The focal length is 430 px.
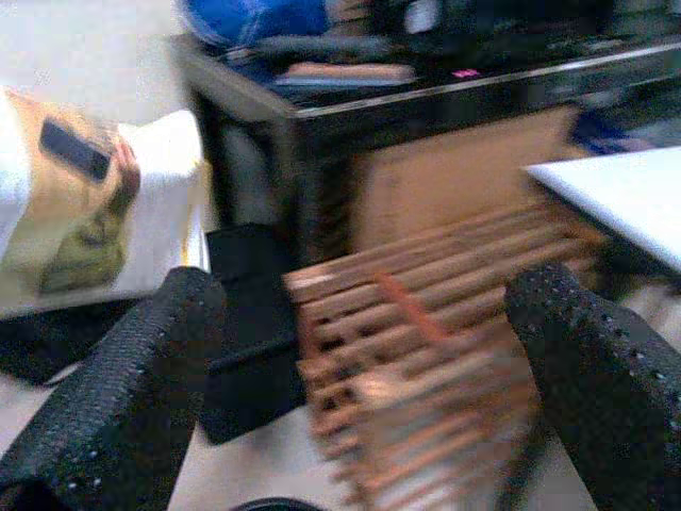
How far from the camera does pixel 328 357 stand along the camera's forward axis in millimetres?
699

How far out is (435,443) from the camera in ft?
1.950

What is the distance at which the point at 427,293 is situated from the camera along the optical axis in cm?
55.8

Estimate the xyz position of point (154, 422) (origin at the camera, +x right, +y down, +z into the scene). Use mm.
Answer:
(-29, 27, 67)

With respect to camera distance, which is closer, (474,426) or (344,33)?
(474,426)

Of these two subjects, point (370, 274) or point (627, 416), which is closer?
point (627, 416)

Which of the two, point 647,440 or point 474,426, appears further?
point 474,426

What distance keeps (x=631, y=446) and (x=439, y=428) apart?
1.877 ft

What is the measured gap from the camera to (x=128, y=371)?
0.065 m

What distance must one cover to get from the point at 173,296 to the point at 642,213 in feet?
1.023

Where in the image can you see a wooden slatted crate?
(425,318)

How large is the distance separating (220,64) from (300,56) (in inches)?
6.17

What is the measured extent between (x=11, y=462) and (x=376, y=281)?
52.3 centimetres

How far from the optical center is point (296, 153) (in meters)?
0.531

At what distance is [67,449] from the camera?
0.057 m

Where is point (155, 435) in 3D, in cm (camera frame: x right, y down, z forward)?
(-2.9, 3.0, 6.7)

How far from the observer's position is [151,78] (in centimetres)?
100.2

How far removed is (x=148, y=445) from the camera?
6.5 centimetres
